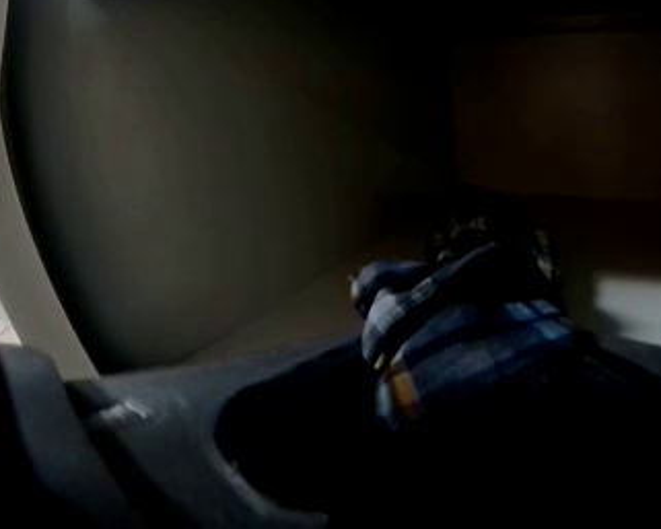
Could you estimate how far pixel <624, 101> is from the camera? It's about 0.188 m away.
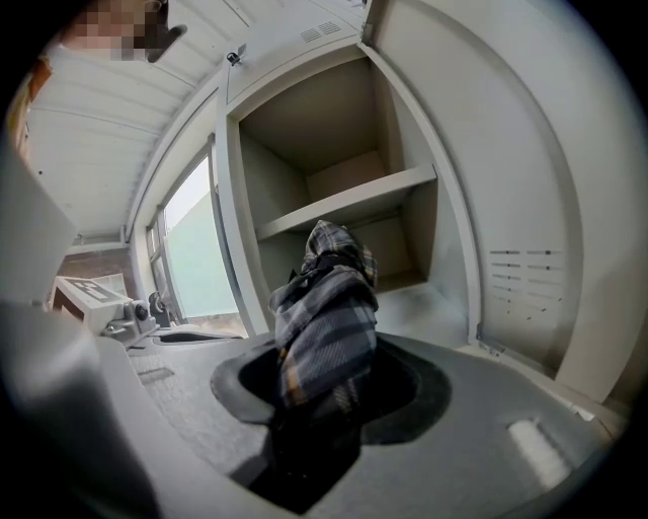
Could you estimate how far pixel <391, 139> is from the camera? It's about 0.271 m away.
